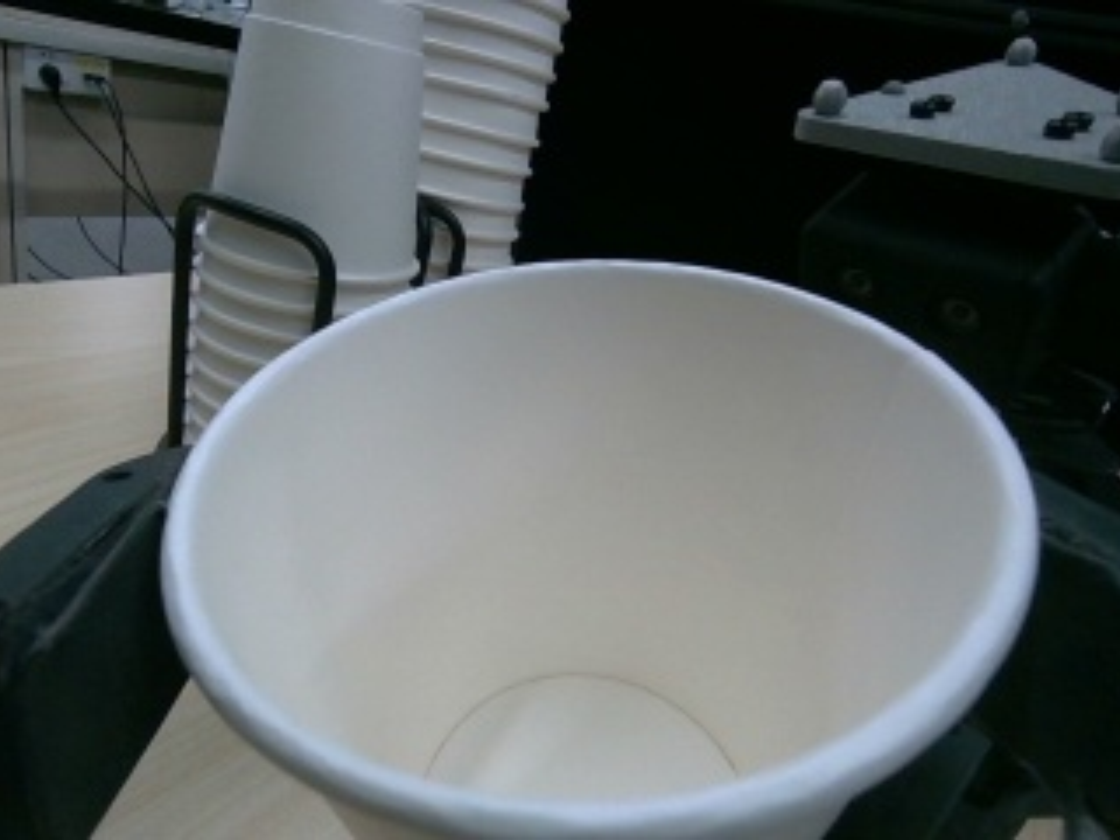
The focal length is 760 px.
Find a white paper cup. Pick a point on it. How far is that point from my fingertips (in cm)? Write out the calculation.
Where the fingertips would meet: at (557, 471), depth: about 11.4 cm
White paper cup: at (603, 533), depth: about 11.3 cm
Ahead = object depth - fingertip depth = 11.3 - 11.4 = -0.1 cm
Right of the fingertips: about 0.7 cm
Down from the fingertips: about 0.9 cm
Total distance = sqrt(ahead^2 + right^2 + down^2) = sqrt((-0.1)^2 + 0.7^2 + 0.9^2) = 1.1 cm
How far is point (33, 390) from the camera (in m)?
0.376
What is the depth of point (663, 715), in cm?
12.1
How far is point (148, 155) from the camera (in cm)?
175.4
